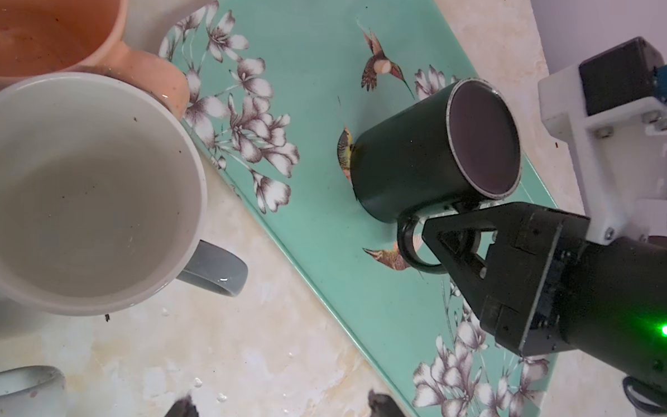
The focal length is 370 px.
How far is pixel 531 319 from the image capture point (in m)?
0.191

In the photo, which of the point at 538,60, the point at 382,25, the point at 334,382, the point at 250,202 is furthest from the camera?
the point at 538,60

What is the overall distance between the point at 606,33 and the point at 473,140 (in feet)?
1.588

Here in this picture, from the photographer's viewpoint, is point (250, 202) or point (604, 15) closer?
point (250, 202)

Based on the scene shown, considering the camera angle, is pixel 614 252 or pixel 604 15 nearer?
pixel 614 252

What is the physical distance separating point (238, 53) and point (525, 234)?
0.218m

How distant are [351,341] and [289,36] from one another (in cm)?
23.5

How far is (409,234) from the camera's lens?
12.28 inches

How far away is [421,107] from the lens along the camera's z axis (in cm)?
26.9

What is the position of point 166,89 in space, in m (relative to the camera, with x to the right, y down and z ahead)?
(-0.074, -0.050, 0.156)

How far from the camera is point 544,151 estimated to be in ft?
1.734

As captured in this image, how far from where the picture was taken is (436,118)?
0.253m

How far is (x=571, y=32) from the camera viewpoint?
0.619m

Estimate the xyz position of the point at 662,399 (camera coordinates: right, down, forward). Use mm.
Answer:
(135, 75, 178)

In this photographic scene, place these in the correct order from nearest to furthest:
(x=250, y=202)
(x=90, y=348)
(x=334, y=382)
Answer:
1. (x=90, y=348)
2. (x=250, y=202)
3. (x=334, y=382)

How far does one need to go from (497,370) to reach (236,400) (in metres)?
0.269

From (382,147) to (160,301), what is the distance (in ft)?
0.613

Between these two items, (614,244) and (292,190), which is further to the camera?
(292,190)

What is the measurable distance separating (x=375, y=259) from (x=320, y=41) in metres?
0.180

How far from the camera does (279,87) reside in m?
0.292

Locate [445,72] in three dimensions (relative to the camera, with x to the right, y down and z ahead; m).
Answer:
(0.116, -0.137, 0.425)

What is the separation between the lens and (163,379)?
21.1cm

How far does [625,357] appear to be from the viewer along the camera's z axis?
183 millimetres
